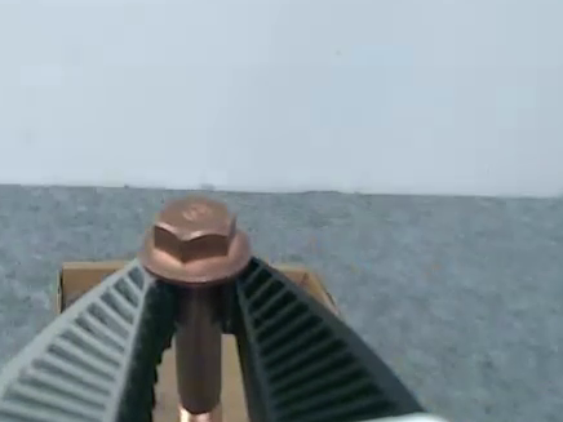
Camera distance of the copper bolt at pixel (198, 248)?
Estimated at 11.2cm.
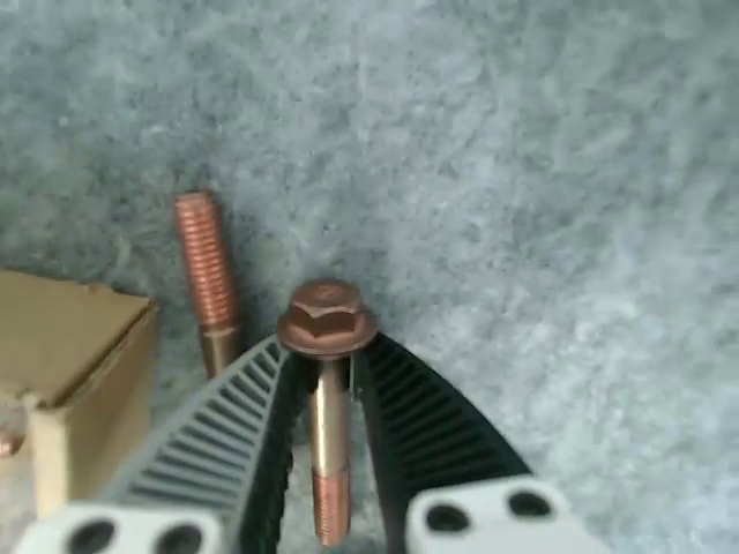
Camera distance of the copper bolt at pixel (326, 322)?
Estimated at 10.4cm.
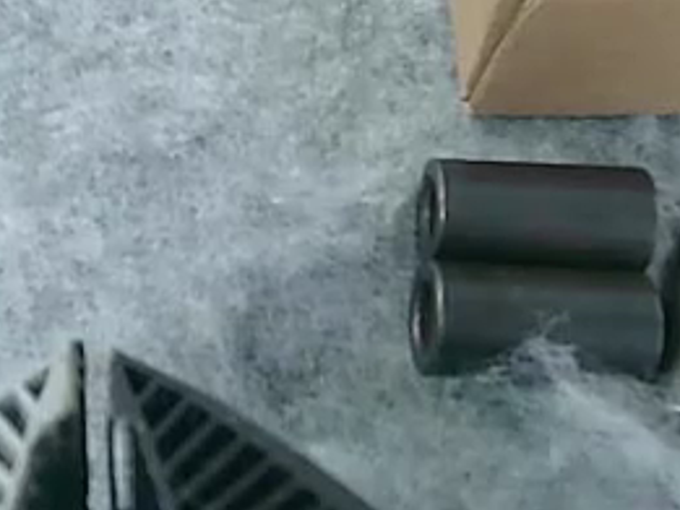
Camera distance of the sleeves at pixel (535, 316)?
Estimated at 17.5cm.
